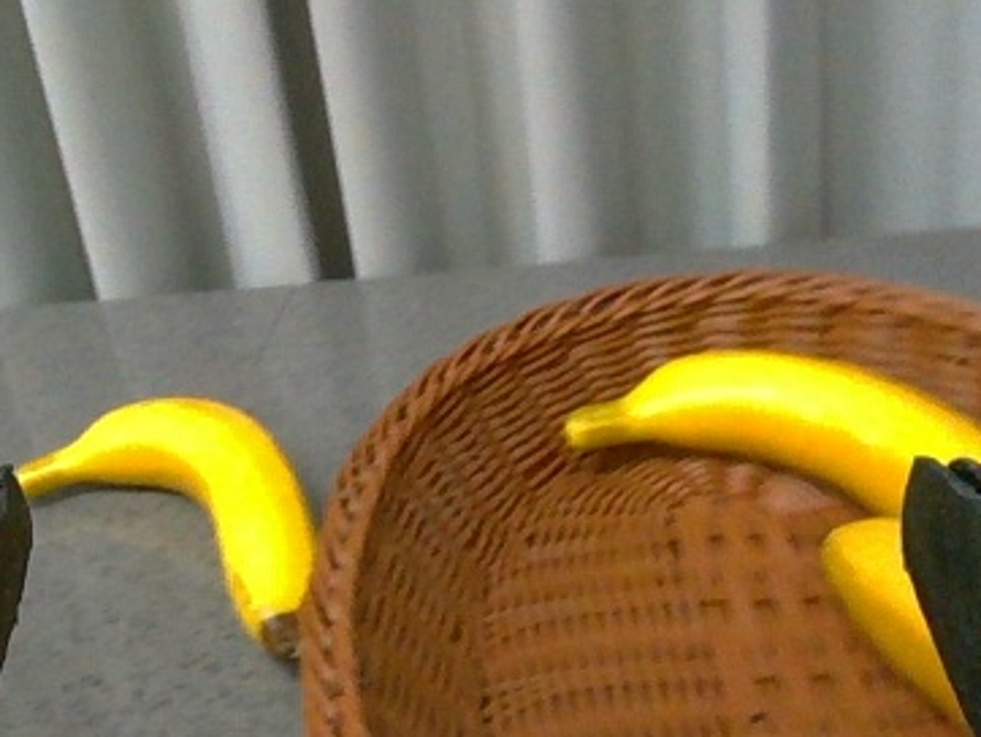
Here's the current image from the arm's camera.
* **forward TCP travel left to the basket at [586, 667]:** 14.2 cm.
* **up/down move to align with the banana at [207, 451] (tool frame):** 21.3 cm down.
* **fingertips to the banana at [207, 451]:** 33.7 cm.
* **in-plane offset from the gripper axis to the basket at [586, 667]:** 6.5 cm right / 20.2 cm down.
